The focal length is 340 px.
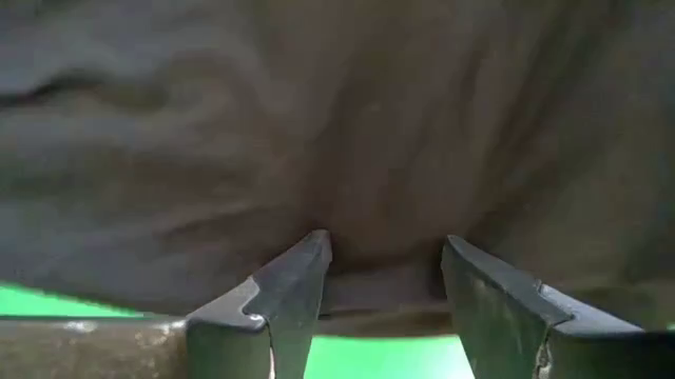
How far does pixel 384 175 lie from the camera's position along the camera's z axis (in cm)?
10.6

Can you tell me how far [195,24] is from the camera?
9.4cm

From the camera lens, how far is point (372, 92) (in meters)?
0.101

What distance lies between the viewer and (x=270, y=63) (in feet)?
0.319

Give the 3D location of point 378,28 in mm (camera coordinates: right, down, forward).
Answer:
(11, -46, 96)

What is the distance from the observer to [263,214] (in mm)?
107

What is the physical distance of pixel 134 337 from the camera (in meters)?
0.035

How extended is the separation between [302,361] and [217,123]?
0.225 ft

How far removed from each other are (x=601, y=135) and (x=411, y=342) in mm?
90

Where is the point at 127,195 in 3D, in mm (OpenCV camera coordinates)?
(-64, 1, 102)

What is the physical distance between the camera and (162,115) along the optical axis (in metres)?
0.098

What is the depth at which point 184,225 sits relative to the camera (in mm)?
106

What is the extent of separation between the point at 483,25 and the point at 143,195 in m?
0.112

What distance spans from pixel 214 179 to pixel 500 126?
88 millimetres

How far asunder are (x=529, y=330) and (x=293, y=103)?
80 millimetres

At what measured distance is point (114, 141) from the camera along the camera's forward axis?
9.7cm

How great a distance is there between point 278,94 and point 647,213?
0.121 m

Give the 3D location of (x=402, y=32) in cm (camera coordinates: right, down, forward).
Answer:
(1.8, -4.6, 9.7)
